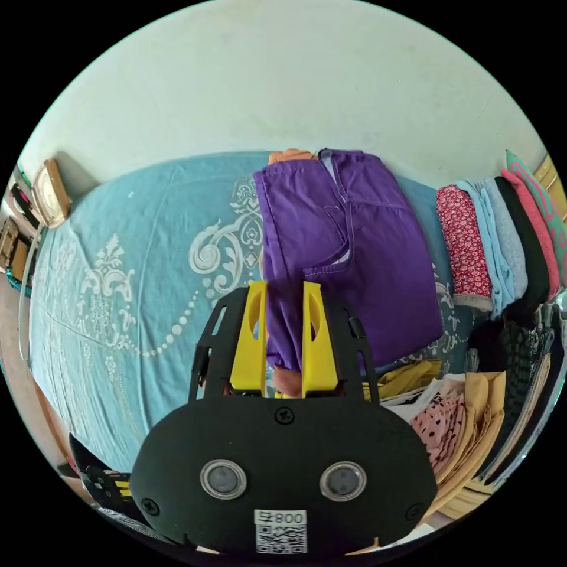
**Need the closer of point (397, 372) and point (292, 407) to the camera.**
point (292, 407)

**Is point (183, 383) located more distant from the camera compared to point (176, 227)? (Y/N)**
N

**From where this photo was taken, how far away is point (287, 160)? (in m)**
0.246m

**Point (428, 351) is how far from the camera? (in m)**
0.230m

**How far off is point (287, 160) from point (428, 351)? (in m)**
0.441m

